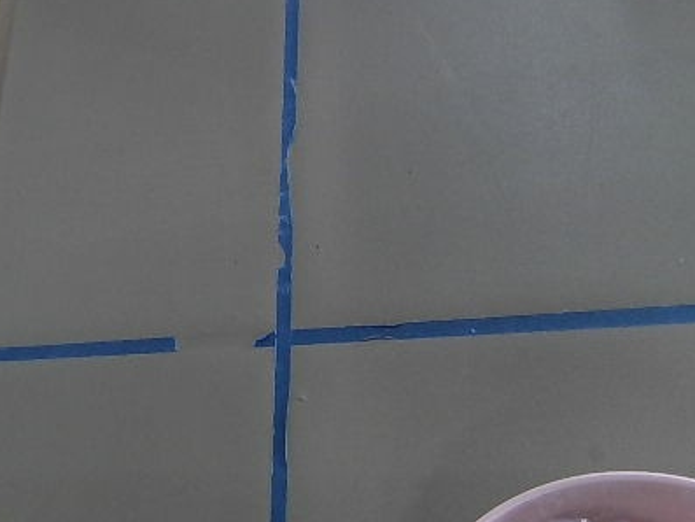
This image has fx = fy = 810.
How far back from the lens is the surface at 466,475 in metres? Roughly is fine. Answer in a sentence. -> The surface at 466,475 sits 0.45 meters from the camera.
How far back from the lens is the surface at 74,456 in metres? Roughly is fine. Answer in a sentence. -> The surface at 74,456 sits 0.50 meters from the camera.
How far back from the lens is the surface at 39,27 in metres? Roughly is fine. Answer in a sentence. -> The surface at 39,27 sits 0.63 meters from the camera.
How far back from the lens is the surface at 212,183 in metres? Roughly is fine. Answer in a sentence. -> The surface at 212,183 sits 0.54 meters from the camera.
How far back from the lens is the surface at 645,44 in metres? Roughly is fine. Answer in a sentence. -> The surface at 645,44 sits 0.50 meters from the camera.
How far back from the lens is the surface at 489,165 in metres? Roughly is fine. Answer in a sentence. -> The surface at 489,165 sits 0.50 meters from the camera.
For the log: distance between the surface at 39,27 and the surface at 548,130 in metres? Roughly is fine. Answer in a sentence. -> The estimated distance from the surface at 548,130 to the surface at 39,27 is 0.40 meters.
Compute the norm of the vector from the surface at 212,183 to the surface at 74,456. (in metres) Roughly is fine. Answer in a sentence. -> The surface at 212,183 and the surface at 74,456 sit about 0.20 meters from each other.
